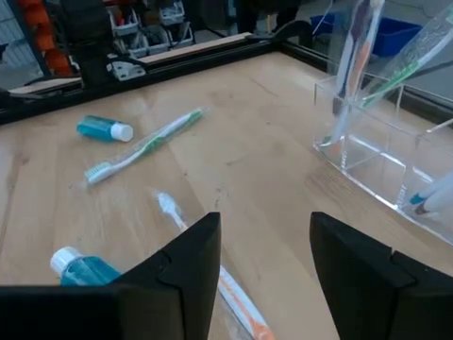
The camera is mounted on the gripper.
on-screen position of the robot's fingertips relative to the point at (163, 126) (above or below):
below
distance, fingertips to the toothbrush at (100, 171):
294mm
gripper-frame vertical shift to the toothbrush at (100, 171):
down 67mm
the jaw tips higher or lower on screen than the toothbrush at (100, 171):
lower
